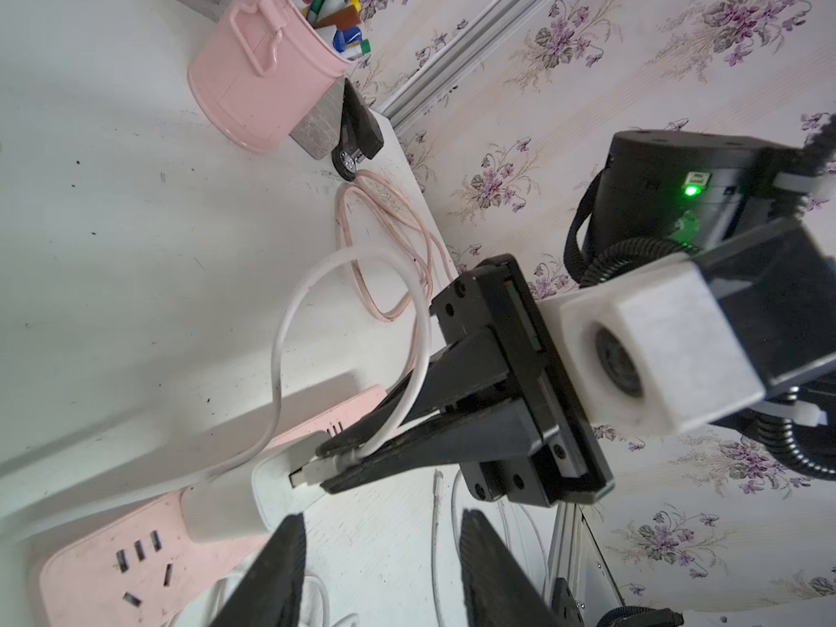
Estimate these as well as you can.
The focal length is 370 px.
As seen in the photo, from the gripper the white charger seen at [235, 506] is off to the left.
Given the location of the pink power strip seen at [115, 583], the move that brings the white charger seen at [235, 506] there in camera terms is 4.5 cm left, 2.7 cm down and 0.3 cm back.
